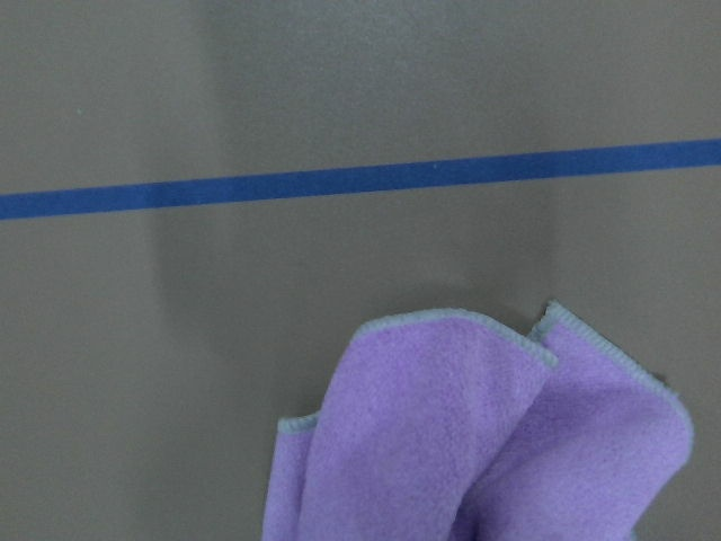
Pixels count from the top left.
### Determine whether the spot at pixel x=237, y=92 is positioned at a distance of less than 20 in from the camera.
Yep.

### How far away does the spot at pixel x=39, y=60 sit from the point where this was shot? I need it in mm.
204 mm.

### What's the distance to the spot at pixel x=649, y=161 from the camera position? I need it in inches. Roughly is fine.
8 in.

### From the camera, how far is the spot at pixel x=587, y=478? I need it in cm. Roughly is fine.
18 cm.

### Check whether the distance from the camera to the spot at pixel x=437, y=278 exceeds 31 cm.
Nope.

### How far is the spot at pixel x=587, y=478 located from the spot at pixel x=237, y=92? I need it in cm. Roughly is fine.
19 cm.

